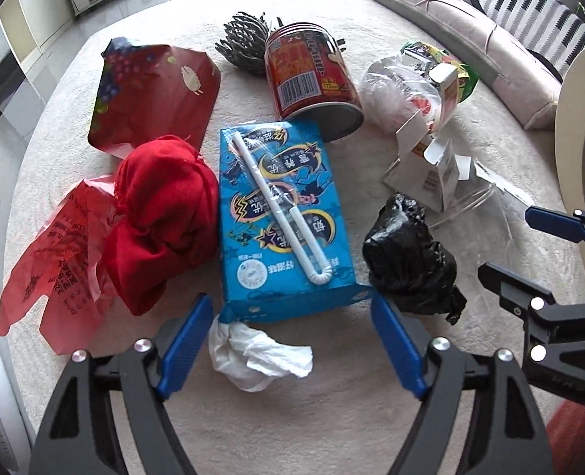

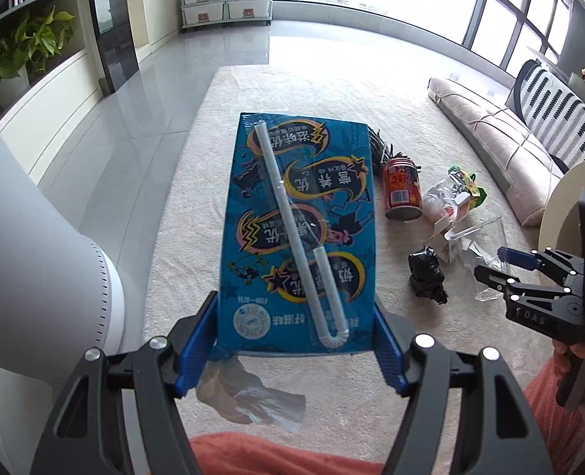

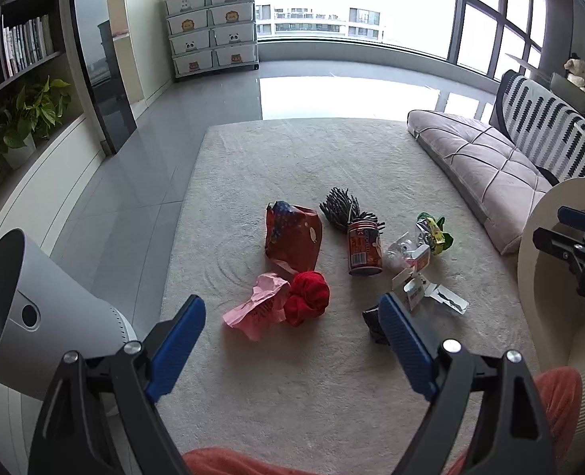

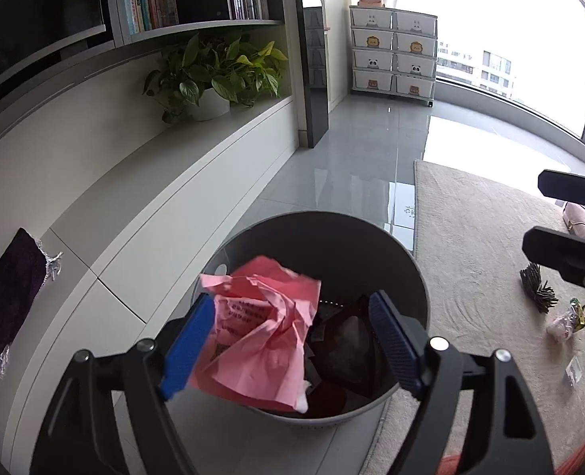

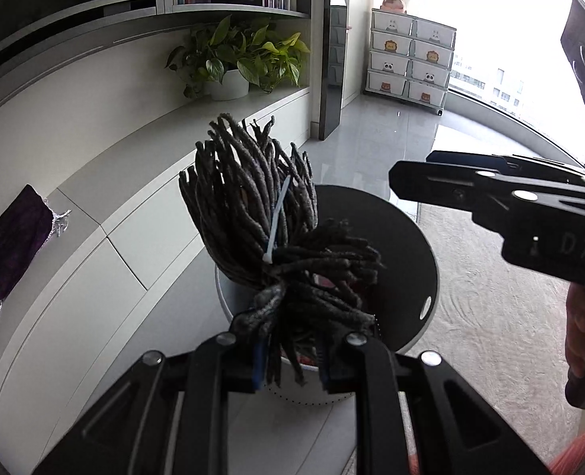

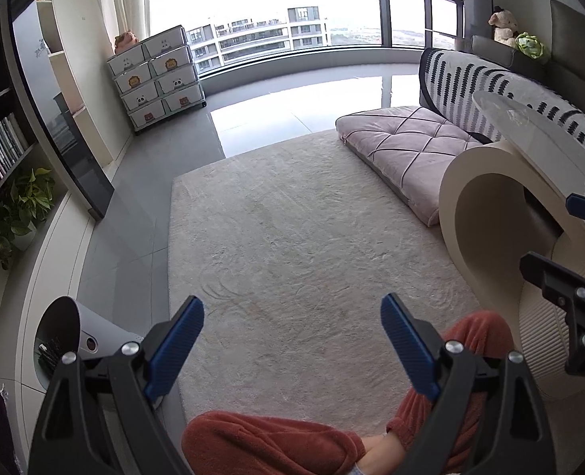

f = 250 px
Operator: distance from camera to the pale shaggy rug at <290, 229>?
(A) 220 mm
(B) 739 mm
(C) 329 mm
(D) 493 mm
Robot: B
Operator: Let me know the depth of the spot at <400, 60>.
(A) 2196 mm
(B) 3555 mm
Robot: A
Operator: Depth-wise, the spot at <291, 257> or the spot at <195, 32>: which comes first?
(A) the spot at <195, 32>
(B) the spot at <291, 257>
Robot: B
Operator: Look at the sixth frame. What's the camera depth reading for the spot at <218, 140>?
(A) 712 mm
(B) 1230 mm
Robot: B
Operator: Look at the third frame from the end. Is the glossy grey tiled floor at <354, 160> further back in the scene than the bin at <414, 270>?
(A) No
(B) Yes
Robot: B
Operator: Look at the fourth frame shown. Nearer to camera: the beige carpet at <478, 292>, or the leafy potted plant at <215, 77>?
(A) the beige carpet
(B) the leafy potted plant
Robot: A
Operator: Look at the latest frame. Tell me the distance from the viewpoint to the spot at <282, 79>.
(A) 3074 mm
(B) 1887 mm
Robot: B
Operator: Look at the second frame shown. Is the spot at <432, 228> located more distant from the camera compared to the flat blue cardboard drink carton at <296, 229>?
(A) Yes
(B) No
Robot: A
